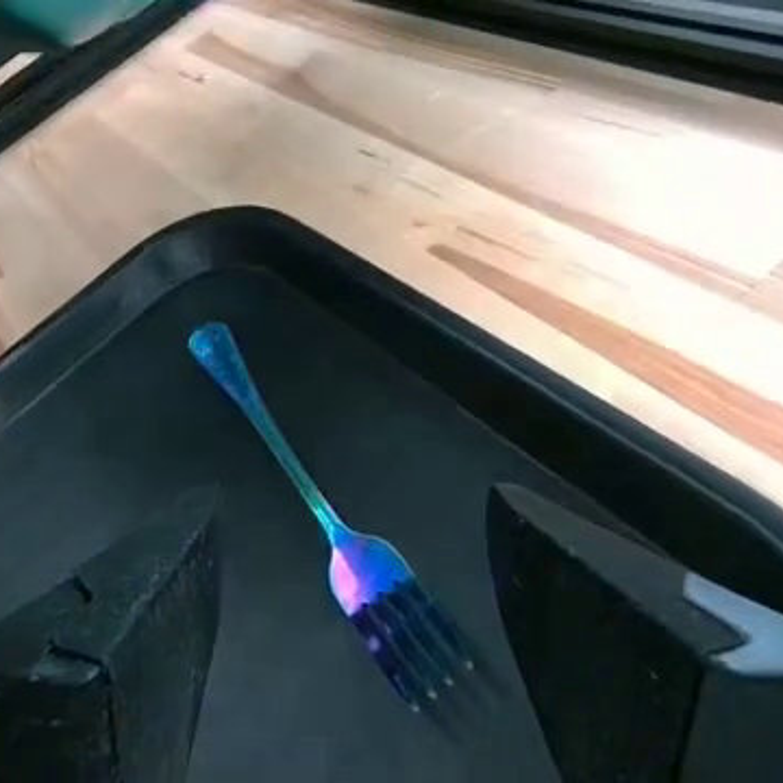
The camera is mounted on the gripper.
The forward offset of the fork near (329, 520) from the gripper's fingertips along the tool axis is 13 centimeters.
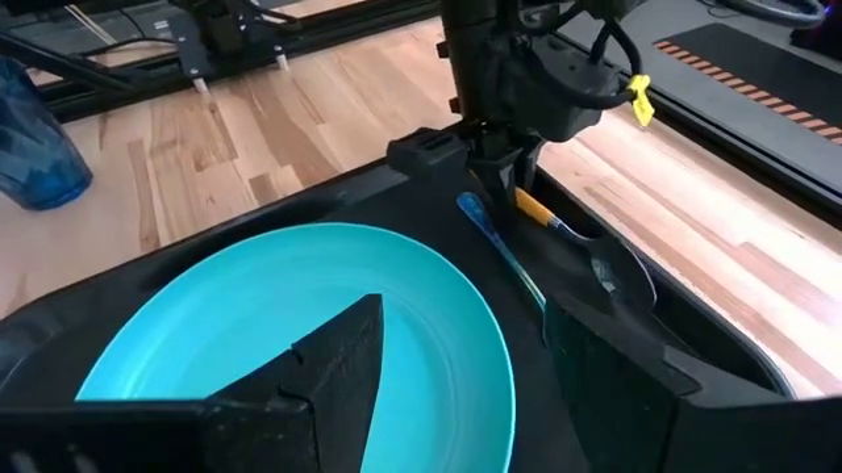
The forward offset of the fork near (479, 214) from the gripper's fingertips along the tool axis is 26 centimeters.
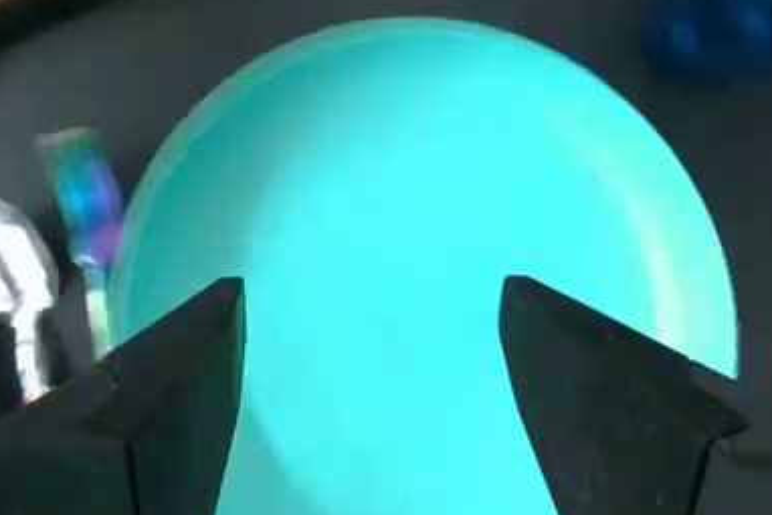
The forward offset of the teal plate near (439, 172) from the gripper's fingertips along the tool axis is 18 centimeters.
